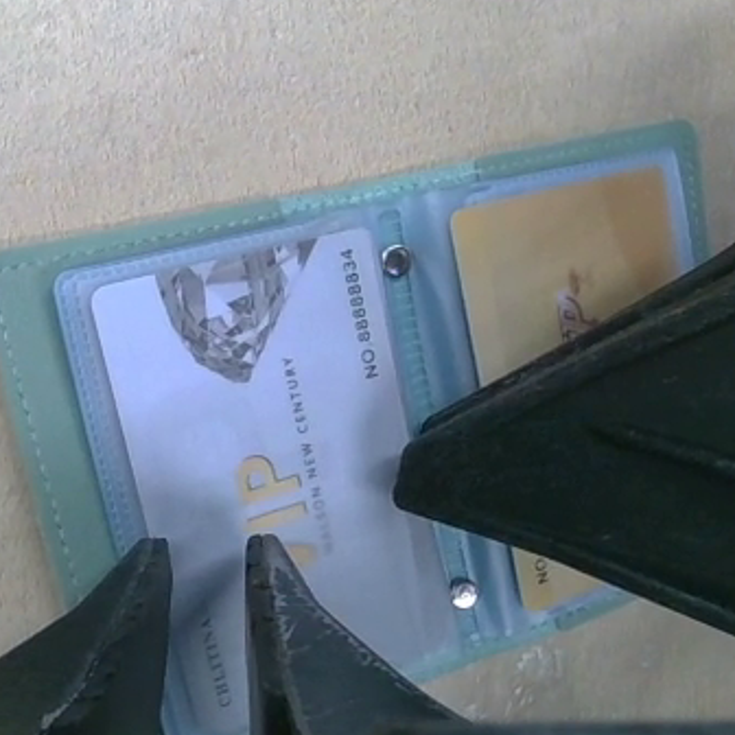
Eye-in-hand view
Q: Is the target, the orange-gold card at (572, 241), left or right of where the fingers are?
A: right
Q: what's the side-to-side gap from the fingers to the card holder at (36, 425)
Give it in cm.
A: 3.1 centimetres left
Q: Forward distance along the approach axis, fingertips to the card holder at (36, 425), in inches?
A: about 0.8 inches
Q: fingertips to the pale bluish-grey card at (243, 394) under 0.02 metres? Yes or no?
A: no
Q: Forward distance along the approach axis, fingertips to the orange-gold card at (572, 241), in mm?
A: about 68 millimetres
